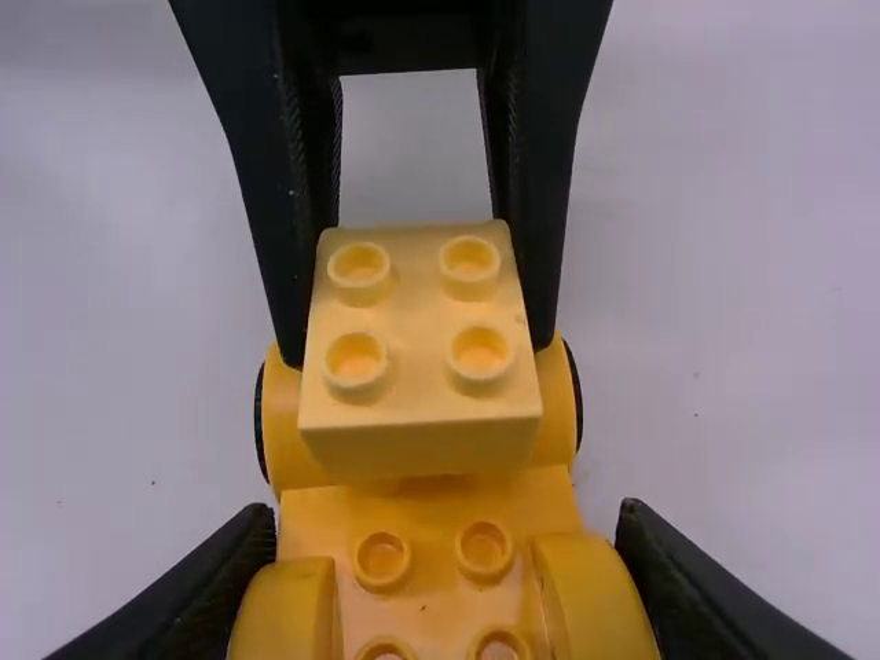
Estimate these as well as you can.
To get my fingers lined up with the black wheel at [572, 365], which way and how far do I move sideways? 2.5 centimeters right.
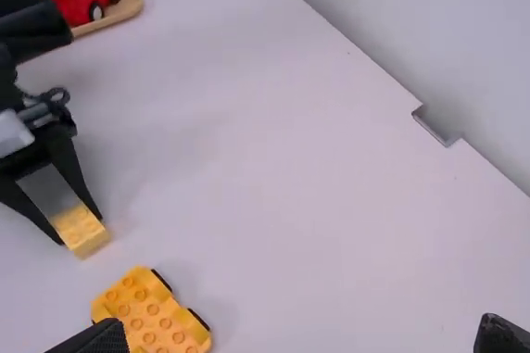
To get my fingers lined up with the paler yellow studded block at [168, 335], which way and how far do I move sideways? 10.4 centimeters left.
